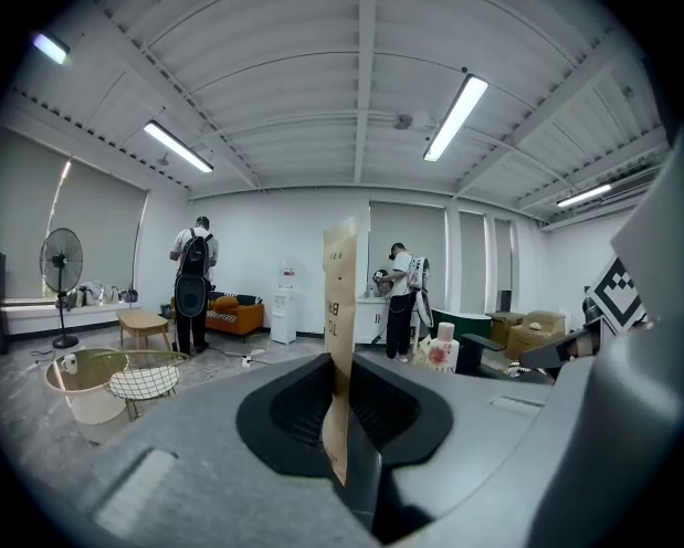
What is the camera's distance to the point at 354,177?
2.75 meters

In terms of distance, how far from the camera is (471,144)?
1.60 meters

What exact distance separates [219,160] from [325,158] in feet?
6.01

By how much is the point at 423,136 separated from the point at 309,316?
3.20 m

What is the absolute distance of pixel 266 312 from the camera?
281.0 centimetres

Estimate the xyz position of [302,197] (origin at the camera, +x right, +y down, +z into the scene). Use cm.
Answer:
(-74.4, -145.2, 293.5)

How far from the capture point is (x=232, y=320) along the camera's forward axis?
2136mm

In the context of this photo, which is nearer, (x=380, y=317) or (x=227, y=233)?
(x=380, y=317)

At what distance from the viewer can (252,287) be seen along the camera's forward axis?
2.84 metres

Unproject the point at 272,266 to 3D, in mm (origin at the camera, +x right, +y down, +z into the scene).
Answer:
(-1250, -130, 2861)

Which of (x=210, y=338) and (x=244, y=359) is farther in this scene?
(x=210, y=338)

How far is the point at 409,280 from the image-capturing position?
6.303 feet

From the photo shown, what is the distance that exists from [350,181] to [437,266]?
2.25 meters

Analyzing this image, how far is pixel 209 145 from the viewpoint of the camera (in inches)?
60.24

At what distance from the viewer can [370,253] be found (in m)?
2.96

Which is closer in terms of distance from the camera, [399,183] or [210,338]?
[210,338]

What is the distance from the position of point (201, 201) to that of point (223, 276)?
77.37 inches

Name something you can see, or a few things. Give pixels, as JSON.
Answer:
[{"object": "tall brown paper toothbrush pack", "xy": [339, 325]}]
